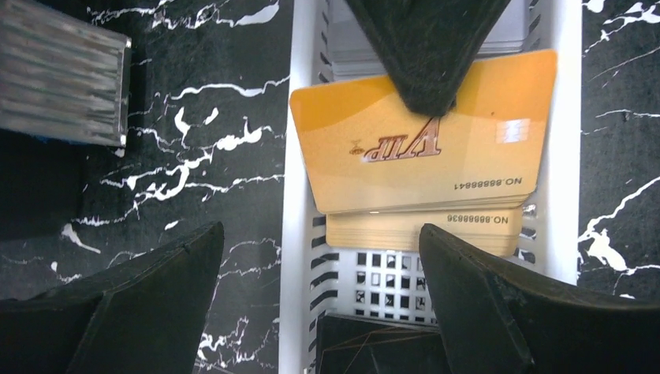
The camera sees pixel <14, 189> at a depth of 7 in.
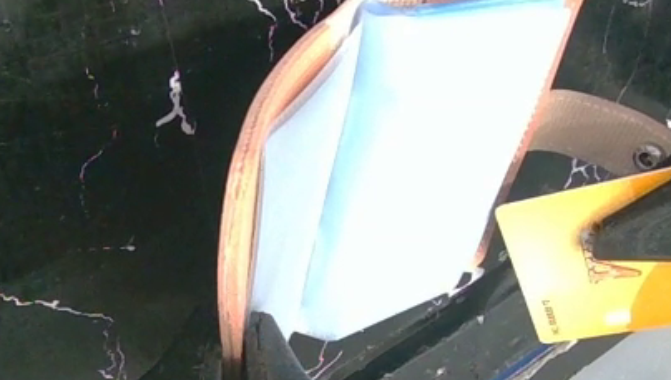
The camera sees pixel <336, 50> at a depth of 6 in.
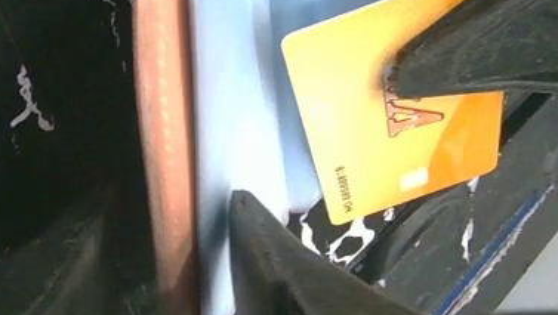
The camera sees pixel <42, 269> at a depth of 4 in.
